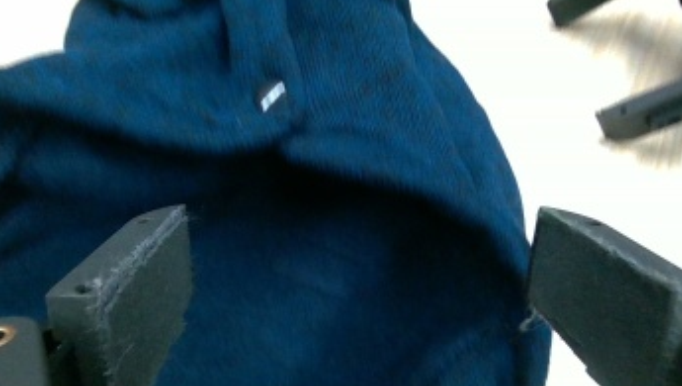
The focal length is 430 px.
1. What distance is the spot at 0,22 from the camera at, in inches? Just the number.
9.6
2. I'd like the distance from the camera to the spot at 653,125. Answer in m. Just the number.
0.209
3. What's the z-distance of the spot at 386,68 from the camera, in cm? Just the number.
16.0
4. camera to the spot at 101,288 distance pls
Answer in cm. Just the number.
6.4
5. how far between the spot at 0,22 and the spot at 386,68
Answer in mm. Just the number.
239
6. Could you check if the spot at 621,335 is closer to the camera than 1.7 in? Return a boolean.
False
